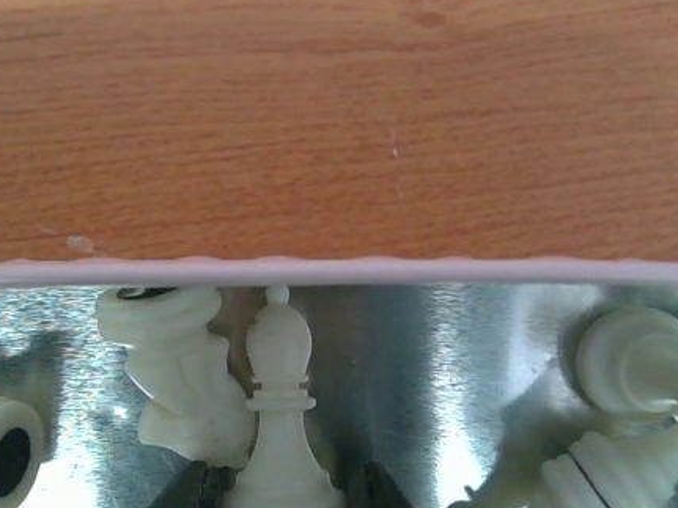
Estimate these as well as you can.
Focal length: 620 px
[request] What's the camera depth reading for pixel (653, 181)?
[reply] 10.8 centimetres.
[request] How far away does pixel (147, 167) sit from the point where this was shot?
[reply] 9.9 centimetres.
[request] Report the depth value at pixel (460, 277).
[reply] 10.3 centimetres.
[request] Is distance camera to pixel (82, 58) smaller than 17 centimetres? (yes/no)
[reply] Yes.
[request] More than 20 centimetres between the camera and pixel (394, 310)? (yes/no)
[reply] No.
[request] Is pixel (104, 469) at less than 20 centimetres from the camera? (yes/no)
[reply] Yes.
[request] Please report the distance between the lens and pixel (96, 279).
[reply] 9.5 centimetres.
